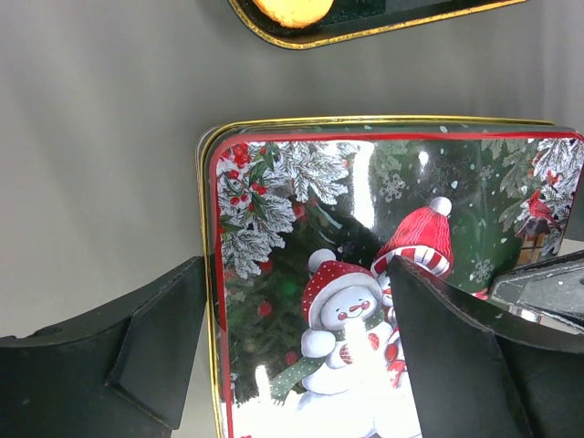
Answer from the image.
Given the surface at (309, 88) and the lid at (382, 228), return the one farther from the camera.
the surface at (309, 88)
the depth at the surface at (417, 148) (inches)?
5 inches
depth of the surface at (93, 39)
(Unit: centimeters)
15 centimeters
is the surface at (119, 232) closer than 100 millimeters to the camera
nope
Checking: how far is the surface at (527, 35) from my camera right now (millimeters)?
219 millimeters
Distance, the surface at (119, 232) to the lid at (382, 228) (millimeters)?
126 millimeters
